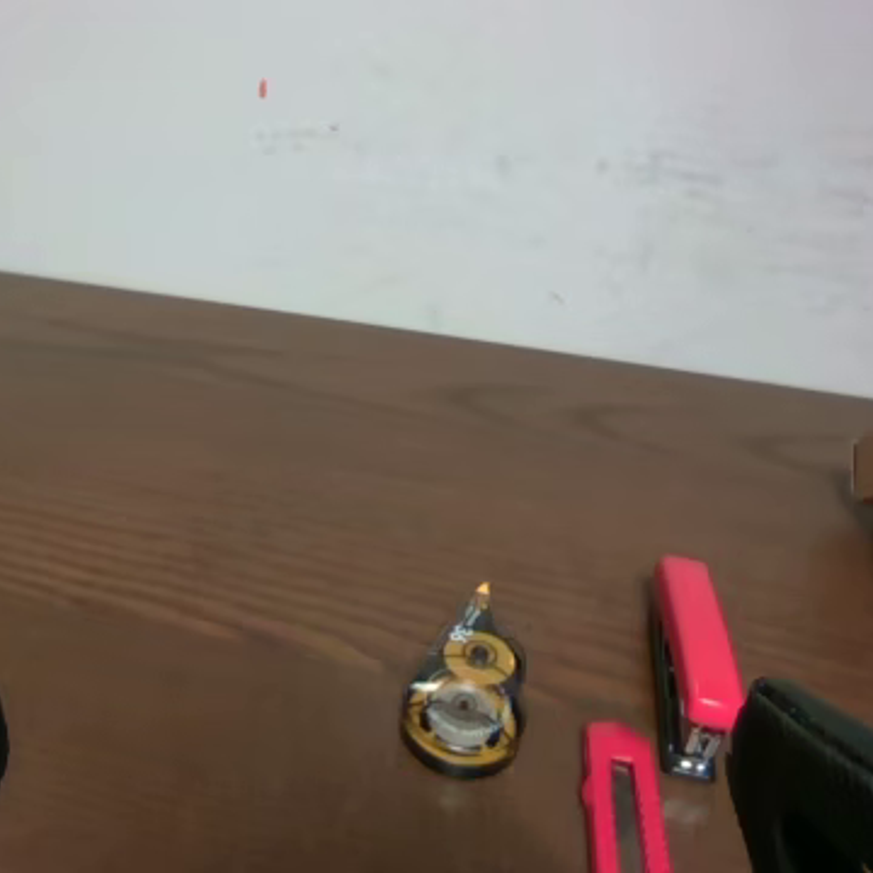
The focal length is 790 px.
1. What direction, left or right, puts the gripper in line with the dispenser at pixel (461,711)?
right
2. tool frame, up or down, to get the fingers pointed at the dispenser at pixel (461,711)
down
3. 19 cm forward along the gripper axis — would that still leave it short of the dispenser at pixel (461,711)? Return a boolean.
false
